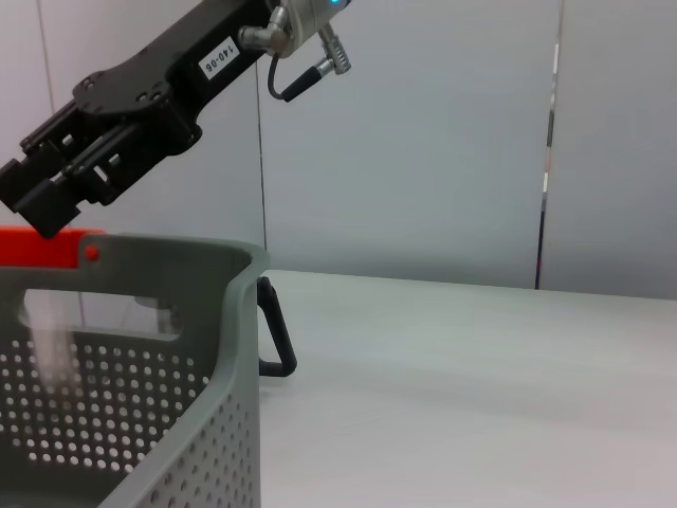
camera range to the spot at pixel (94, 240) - 38 cm.
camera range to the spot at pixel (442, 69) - 83 cm.
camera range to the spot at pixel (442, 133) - 85 cm.
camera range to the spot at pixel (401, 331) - 71 cm.
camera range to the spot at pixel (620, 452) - 49 cm.
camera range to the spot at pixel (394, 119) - 86 cm.
